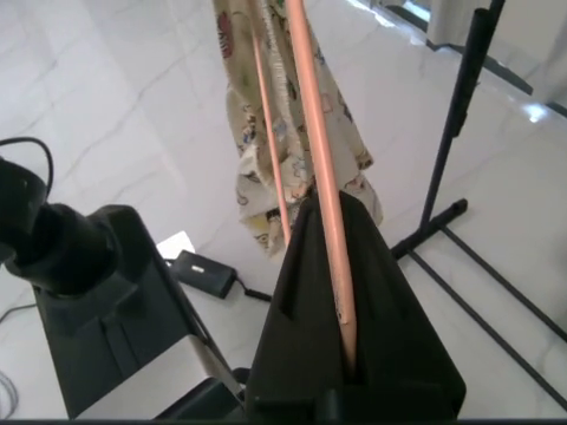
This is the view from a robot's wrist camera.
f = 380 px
Which is nearer to the camera, would you say: the point at (72, 386) or the point at (177, 110)? Answer: the point at (72, 386)
Let me know the depth of the point at (526, 293). Answer: approx. 1.07 m
How far is it from the point at (72, 386) over to the point at (481, 222)? Answer: approx. 1.20 m
Let me know how far beyond the point at (481, 222) the point at (97, 83) sits along the viewing direction. Answer: approx. 0.69 m
Which is further off, the point at (200, 52) or the point at (412, 181)? Answer: the point at (200, 52)
Using depth, how far is the point at (200, 52) from the point at (97, 83)? Answer: approx. 0.53 m
Measure the point at (526, 293) to the point at (177, 110), straight line. Answer: approx. 1.51 m
